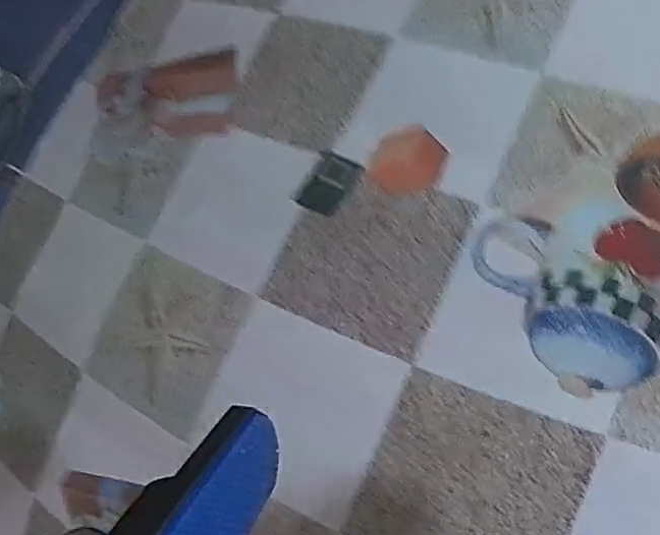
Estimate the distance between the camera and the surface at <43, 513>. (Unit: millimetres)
Approximately 238 millimeters
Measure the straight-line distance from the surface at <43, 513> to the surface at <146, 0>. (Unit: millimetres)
Approximately 266 millimeters
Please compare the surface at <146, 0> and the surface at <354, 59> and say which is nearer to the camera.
The surface at <354, 59>
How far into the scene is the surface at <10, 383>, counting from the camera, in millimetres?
Approximately 268 millimeters
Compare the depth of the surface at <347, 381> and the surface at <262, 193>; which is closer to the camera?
The surface at <347, 381>
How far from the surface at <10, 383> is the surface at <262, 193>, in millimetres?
Approximately 154 millimeters
